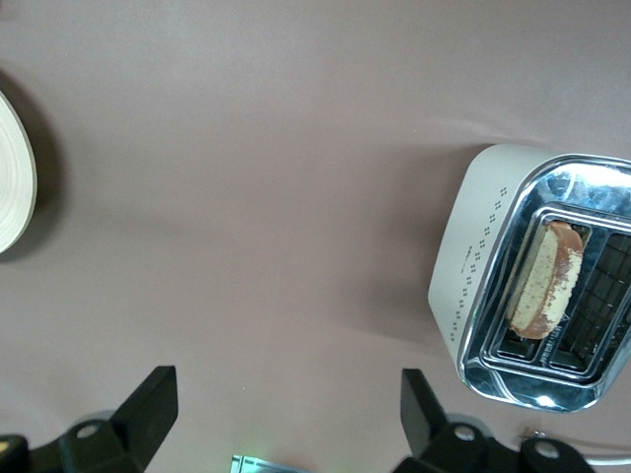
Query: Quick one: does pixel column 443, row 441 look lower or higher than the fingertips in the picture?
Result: In the picture, pixel column 443, row 441 appears lower than the fingertips.
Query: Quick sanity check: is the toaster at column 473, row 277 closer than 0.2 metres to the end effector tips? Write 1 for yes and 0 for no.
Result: 0
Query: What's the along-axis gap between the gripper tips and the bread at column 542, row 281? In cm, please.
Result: Roughly 14.9 centimetres.
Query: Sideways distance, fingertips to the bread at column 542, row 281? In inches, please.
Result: Roughly 7.8 inches right.
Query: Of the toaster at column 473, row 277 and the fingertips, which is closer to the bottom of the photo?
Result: The fingertips are closer to the bottom edge than the toaster at column 473, row 277.
